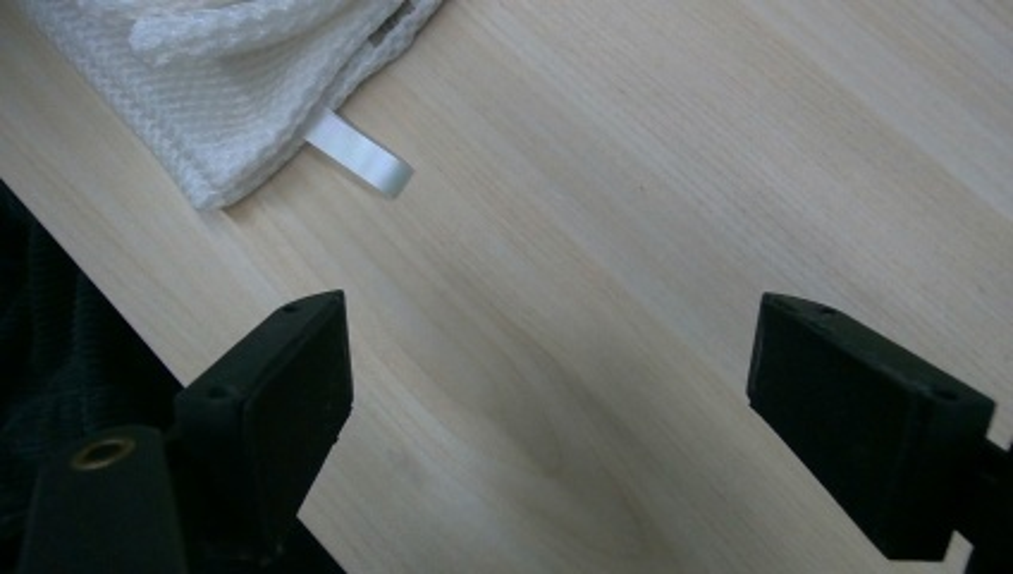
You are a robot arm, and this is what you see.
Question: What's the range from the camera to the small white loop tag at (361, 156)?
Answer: 15 centimeters.

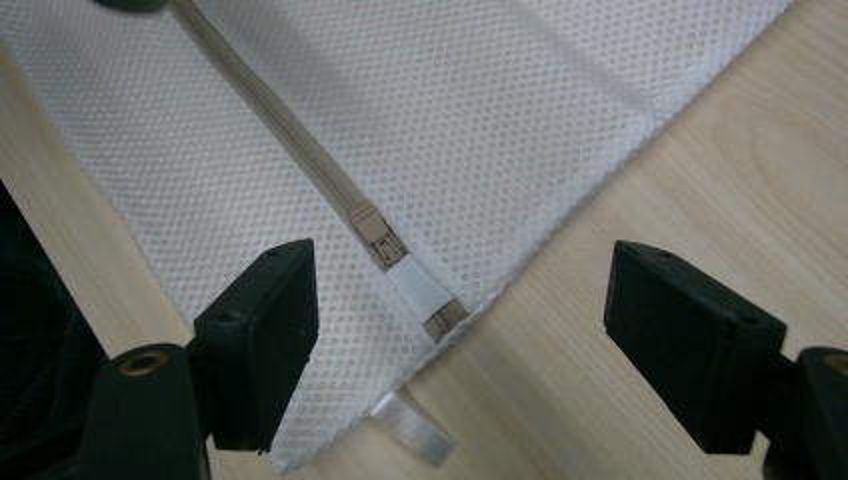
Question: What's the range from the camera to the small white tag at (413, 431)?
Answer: 16 centimeters.

